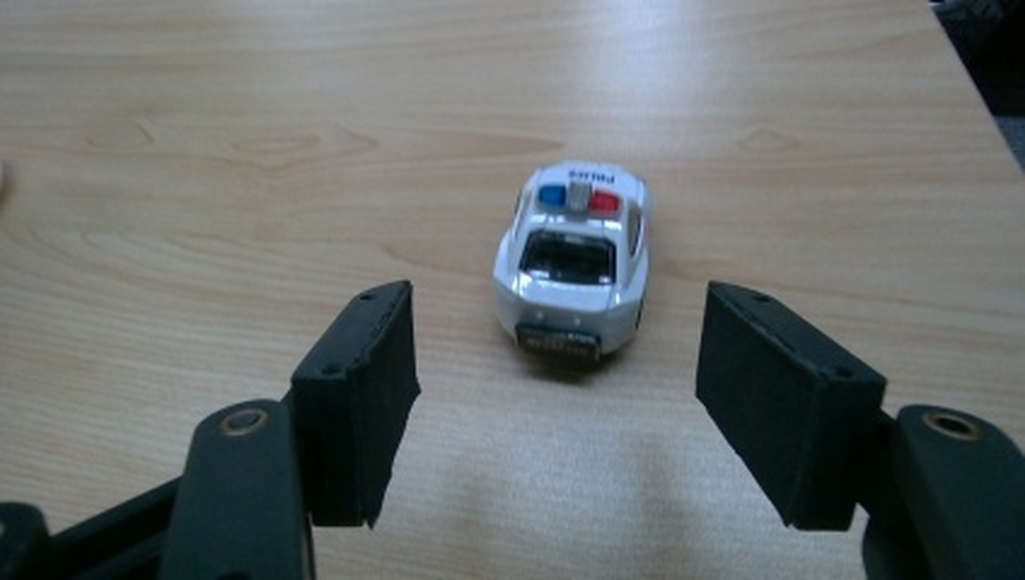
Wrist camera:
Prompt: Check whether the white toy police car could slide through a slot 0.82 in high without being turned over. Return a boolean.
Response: false

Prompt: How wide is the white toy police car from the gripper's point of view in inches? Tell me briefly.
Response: roughly 1.6 in

